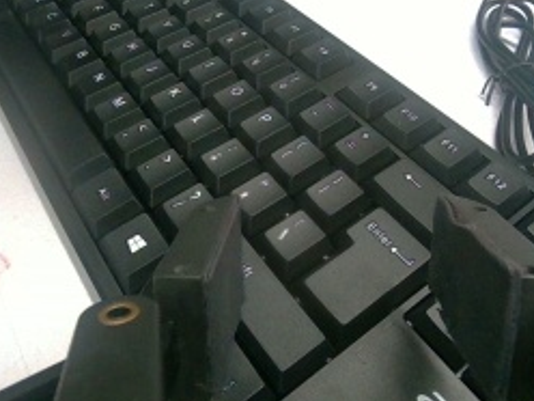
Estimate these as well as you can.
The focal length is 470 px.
For the keyboard at pixel (184, 95) to end up at the enter key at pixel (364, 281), does it shift right or left? Right.
Quick check: is the enter key too wide for fingers that open to 0.3 inches? Answer yes or no. Yes.
Relative to the photo, should the enter key be pushed down or up so it arrives at the keyboard at pixel (184, 95)? Up.
